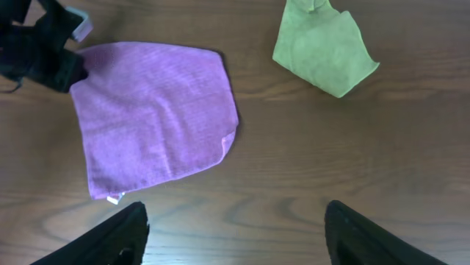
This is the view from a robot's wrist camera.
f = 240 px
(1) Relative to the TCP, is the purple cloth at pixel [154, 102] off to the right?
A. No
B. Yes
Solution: A
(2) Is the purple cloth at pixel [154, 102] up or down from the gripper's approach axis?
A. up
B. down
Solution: B
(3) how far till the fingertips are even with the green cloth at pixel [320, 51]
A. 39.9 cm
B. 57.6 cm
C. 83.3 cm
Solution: A
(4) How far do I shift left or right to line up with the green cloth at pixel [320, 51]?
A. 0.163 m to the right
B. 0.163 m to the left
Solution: A
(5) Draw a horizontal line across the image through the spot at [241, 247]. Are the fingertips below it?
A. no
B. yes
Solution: A
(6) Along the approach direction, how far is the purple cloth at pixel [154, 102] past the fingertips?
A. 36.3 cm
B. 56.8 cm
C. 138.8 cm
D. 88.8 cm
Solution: A
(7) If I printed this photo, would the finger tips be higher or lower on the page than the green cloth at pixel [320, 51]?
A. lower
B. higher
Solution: A
